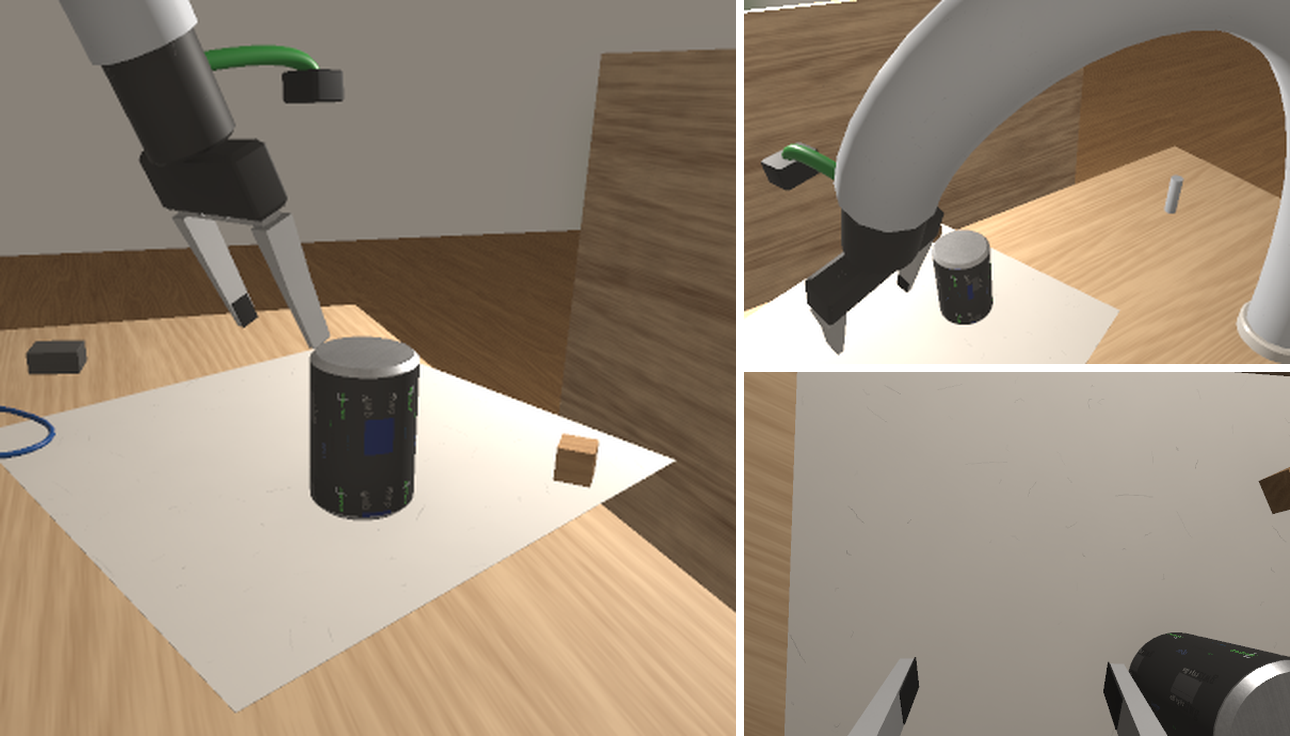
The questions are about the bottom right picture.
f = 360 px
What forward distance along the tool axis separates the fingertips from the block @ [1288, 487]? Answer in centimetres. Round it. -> About 12 centimetres.
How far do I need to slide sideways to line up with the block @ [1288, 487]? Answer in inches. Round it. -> 8 inches to the right, approximately.
